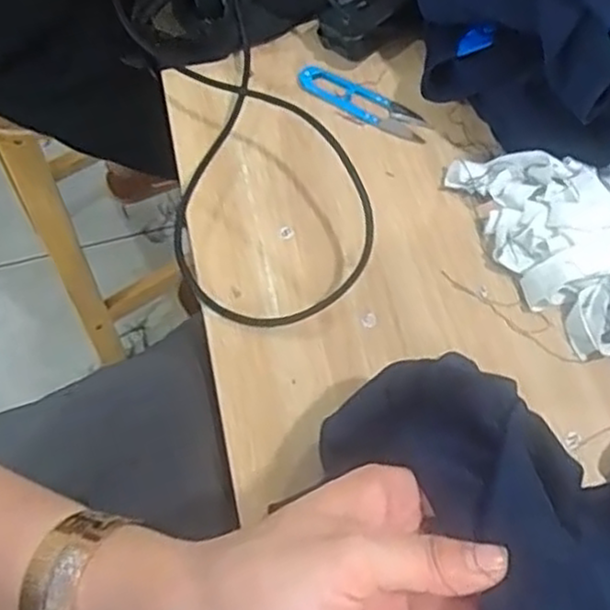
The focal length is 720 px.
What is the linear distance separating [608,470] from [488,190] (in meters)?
0.214

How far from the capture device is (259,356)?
52.7cm

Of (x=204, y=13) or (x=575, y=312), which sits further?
(x=204, y=13)

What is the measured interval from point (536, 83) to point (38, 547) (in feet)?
1.324

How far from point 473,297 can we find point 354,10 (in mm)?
263

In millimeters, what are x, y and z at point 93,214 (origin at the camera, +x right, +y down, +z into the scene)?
(-394, -181, 1420)

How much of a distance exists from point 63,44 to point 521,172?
0.424m

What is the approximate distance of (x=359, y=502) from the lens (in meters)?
0.295

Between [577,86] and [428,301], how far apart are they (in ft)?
0.613

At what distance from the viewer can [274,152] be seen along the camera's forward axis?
0.593 meters

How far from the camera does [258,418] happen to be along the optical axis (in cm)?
51.3

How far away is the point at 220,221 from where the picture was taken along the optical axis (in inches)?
21.91

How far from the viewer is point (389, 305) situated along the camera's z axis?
0.534 metres

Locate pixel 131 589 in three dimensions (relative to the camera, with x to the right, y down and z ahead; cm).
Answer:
(-5.8, 9.6, 28.9)

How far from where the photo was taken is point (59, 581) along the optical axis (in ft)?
0.988

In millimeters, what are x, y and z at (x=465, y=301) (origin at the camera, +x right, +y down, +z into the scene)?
(119, -4, 531)

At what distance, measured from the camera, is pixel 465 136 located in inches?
23.08

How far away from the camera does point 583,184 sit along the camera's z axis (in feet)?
1.667

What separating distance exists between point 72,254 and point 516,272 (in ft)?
2.157
